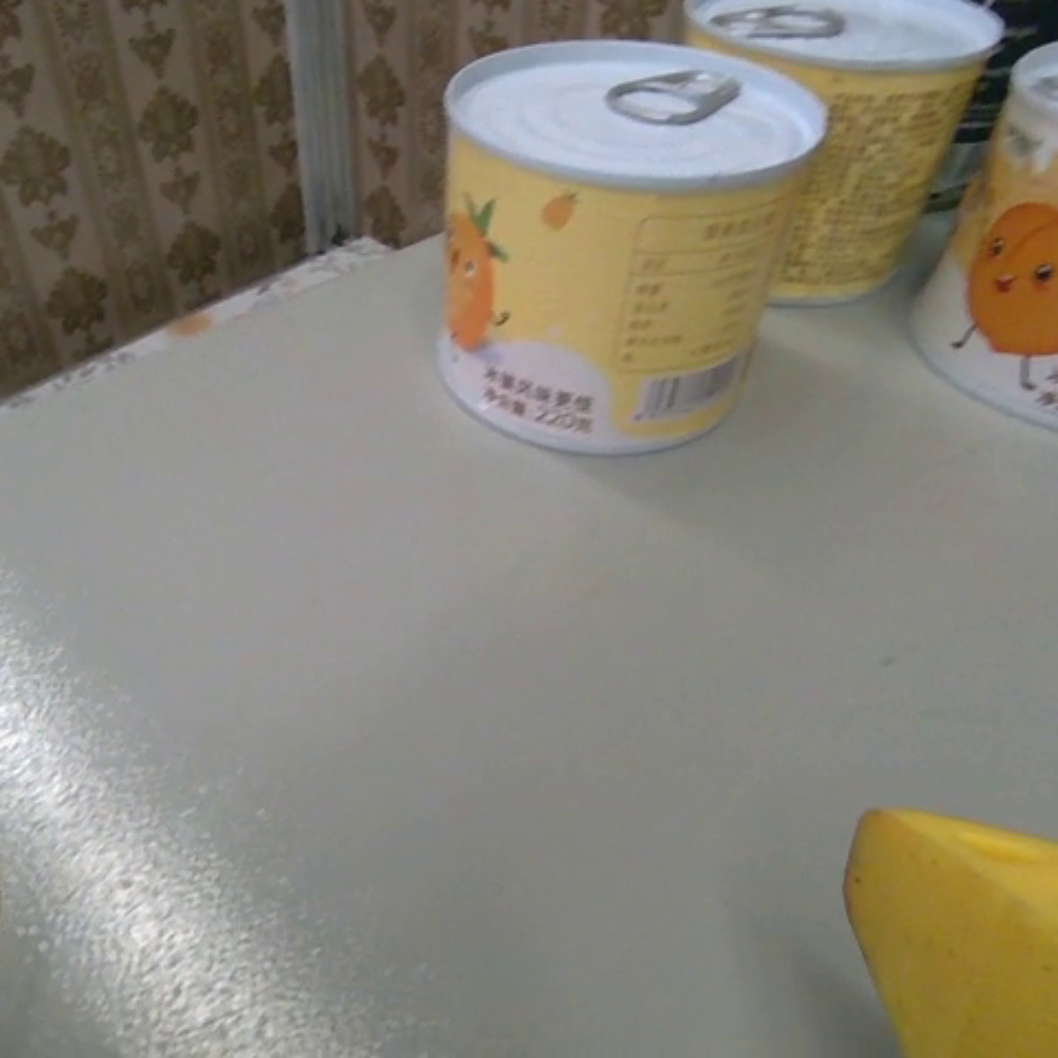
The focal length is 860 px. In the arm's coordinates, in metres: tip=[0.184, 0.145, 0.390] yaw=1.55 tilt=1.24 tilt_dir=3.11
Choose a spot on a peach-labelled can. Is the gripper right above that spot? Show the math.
Peach-labelled can: pixel (629, 175)
Going straight down, the gripper lands at: (422, 958)
Gap right in the picture ≈ 0.039 m
Gap up in the picture ≈ 0.109 m
Picture right, in the arm's axes = (cos(yaw), sin(yaw)) = (cos(1.55), sin(1.55)) = (0.021, 1.000)
Picture up, in the arm's axes = (-sin(yaw), cos(yaw)) = (-1.000, 0.021)
Move = gap right · picture right + gap up · picture up = 0.039 · (0.021, 1.000) + 0.109 · (-1.000, 0.021) = (-0.108, 0.041) m
New position = tip + move = (0.184, 0.145) + (-0.108, 0.041) = (0.076, 0.186) m
Distance to move = √((-0.108)² + 0.041²) = 0.116 m
Lined up (within 0.02 m)? 0.116 ≥ 0.02, so no
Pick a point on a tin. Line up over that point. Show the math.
Tin: pixel (1010, 318)
Going straight down, the gripper lands at: (422, 958)
Gap right in the picture ≈ 0.134 m
Gap up in the picture ≈ 0.124 m
Picture right, in the arm's axes = (cos(yaw), sin(yaw)) = (cos(1.55), sin(1.55)) = (0.021, 1.000)
Picture up, in the arm's axes = (-sin(yaw), cos(yaw)) = (-1.000, 0.021)
Move = gap right · picture right + gap up · picture up = 0.134 · (0.021, 1.000) + 0.124 · (-1.000, 0.021) = (-0.121, 0.137) m
New position = tip + move = (0.184, 0.145) + (-0.121, 0.137) = (0.063, 0.282) m
Distance to move = √((-0.121)² + 0.137²) = 0.183 m
Lined up before moving (within 0.02 m)? 0.183 ≥ 0.02, so no
